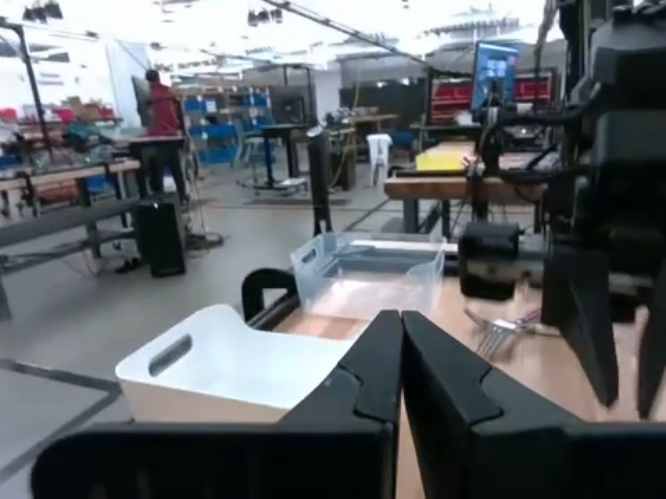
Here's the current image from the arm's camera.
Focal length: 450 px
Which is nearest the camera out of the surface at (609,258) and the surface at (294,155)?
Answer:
The surface at (609,258).
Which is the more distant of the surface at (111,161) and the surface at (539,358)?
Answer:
The surface at (111,161).
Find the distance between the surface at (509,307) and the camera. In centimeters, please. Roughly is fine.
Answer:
About 59 centimetres.
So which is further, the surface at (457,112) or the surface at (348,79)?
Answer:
The surface at (348,79).
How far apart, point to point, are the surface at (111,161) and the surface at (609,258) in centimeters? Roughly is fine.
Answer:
About 393 centimetres.
